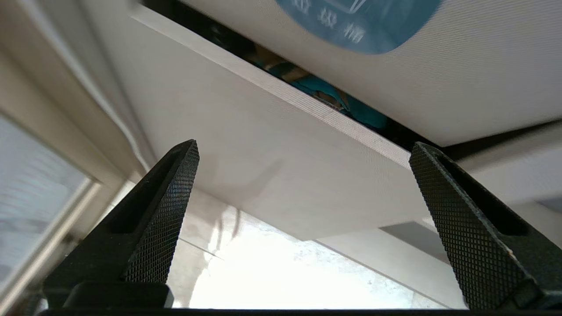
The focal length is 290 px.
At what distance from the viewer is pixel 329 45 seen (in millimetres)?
190

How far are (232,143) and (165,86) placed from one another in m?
0.104

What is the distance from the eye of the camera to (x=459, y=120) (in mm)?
203

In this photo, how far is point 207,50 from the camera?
0.234 metres

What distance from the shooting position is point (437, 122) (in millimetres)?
214

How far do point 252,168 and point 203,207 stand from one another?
14.97 inches

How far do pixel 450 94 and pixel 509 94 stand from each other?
0.030 metres

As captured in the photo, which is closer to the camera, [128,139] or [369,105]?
[369,105]

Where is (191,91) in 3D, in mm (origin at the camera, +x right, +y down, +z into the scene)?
(-88, -68, 283)

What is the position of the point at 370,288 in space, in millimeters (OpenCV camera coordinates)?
(243, 344, 767)

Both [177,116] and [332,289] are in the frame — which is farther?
[332,289]

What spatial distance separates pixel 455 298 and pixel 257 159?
0.761m

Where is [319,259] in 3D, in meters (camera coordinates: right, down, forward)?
(0.105, 0.261, 0.756)

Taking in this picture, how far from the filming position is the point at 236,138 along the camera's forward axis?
13.56 inches

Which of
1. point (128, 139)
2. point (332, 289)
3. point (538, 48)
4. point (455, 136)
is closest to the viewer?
point (538, 48)

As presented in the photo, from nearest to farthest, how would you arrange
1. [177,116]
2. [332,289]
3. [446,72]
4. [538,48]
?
[538,48] < [446,72] < [177,116] < [332,289]

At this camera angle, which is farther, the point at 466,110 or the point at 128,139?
the point at 128,139

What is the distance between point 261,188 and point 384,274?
1.605 feet

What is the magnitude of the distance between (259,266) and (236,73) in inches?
23.18

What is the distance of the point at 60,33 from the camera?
0.261 meters

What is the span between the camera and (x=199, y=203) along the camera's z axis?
0.741 meters

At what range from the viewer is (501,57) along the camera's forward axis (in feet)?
0.484

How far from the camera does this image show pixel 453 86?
0.177 meters
